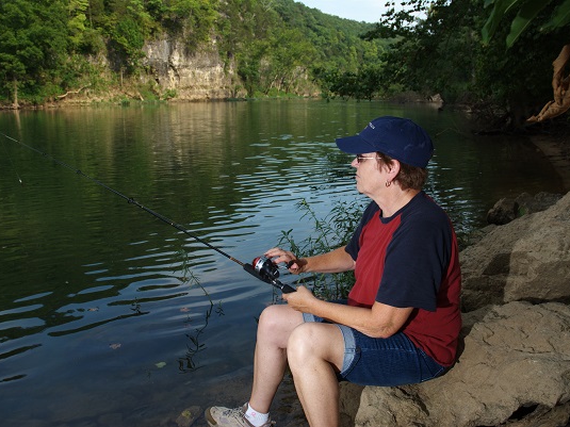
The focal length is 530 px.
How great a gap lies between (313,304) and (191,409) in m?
1.79

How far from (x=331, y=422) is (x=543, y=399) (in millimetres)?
1133

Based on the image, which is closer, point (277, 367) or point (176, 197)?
point (277, 367)

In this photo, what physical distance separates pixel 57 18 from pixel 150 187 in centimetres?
5734

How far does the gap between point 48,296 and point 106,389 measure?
2682 mm

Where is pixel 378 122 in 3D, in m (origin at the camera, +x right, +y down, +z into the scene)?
(0.51, -0.49, 2.89)

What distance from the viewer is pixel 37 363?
4.94 meters

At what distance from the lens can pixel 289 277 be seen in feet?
23.4

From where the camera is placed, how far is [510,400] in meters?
2.90

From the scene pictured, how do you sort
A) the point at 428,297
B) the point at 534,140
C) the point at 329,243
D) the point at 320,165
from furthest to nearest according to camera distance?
1. the point at 534,140
2. the point at 320,165
3. the point at 329,243
4. the point at 428,297

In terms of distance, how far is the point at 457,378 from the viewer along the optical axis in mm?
3071

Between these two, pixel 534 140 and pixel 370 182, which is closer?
pixel 370 182

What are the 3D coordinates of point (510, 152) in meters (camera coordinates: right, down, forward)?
(9.07, -2.44, 21.48)

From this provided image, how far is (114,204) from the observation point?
11735 millimetres

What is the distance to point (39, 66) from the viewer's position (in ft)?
199

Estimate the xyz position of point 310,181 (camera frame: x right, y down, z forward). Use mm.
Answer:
(736, -922, 15295)

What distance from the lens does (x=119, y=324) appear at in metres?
5.79

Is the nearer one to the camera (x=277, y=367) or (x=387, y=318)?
(x=387, y=318)

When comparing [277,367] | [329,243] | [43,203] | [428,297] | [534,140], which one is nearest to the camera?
[428,297]

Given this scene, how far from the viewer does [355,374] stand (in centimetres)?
279

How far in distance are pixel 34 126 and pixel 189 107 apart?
114 feet

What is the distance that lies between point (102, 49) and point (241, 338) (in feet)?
255

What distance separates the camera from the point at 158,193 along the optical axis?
13320 millimetres
